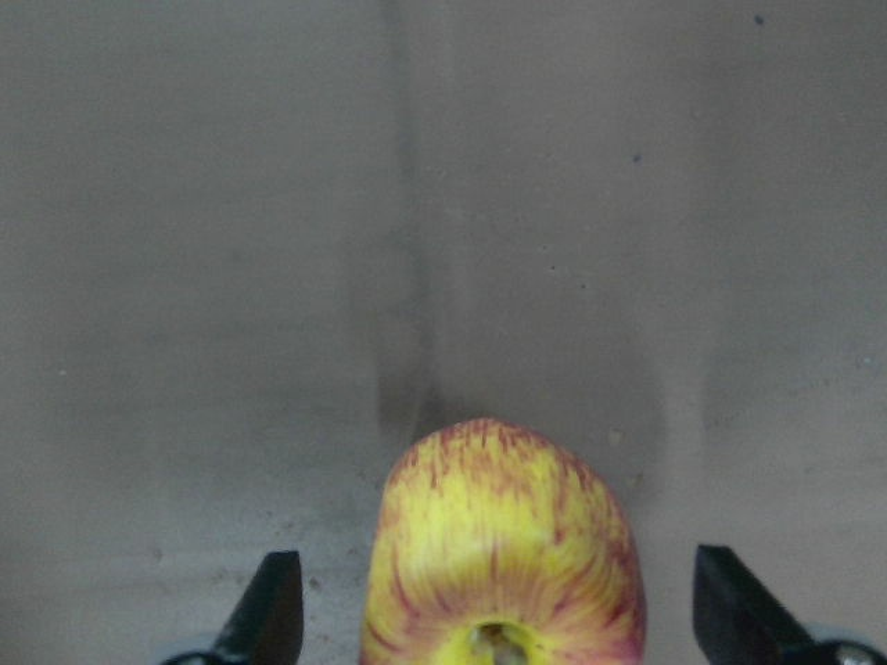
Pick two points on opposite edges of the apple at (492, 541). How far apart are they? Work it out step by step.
Actual span ≈ 5.6 cm
Edge pixels: (374, 541), (632, 541)
Span in the image = 632 − 374 = 258 px
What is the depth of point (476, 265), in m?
0.18
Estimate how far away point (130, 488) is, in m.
0.19
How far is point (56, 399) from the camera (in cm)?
18.5
